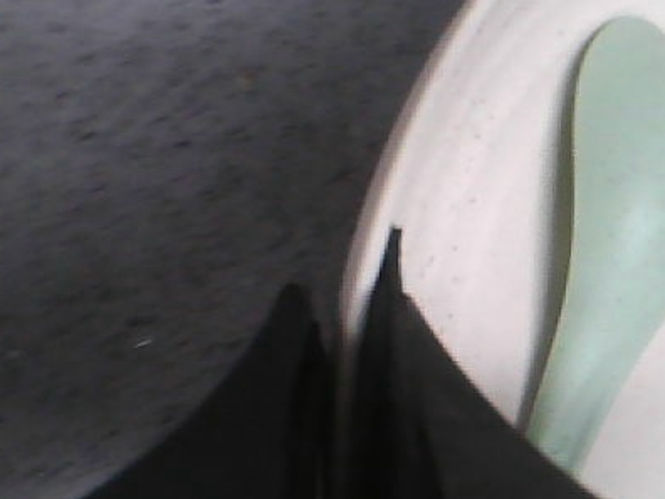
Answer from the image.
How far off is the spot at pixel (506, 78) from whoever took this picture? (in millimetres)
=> About 155 millimetres.
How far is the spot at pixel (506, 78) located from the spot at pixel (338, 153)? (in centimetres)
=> approx 8.6 centimetres
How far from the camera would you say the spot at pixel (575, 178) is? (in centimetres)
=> Close to 17.1 centimetres.
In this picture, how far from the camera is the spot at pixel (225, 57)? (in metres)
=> It's 0.227 metres away.
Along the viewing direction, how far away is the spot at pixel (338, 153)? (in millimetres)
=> About 235 millimetres.
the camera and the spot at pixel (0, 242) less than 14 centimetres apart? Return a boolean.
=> False
